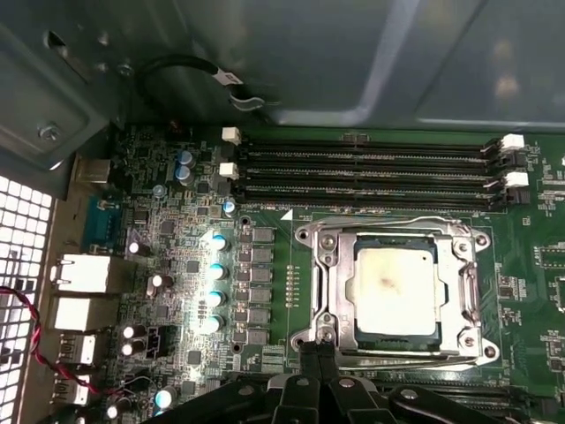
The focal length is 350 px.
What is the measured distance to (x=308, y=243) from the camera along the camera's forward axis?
18.7cm

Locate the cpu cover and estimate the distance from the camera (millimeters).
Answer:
(335, 284), 178 millimeters

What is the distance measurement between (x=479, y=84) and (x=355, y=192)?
0.251 ft

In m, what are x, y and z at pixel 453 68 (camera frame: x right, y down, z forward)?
(0.074, -0.064, 0.148)

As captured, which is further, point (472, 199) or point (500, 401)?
point (472, 199)

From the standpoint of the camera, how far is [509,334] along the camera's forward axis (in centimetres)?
17.5

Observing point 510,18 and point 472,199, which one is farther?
point 472,199

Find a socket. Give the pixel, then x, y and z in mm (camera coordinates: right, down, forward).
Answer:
(397, 222), at (62, 2, 185)

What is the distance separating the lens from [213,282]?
0.610ft

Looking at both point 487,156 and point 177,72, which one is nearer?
point 177,72

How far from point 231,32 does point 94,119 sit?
6.9cm

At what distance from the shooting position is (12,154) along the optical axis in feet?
0.441

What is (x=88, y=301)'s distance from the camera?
0.159 m

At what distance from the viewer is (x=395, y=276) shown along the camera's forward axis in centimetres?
17.6

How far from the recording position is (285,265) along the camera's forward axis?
18.6 centimetres

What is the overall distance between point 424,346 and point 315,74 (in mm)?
142

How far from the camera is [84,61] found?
13.3 cm

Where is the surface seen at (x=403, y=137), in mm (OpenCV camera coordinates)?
(70, -46, 198)

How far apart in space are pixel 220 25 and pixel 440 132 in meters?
0.133

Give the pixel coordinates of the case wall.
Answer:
(353,62)
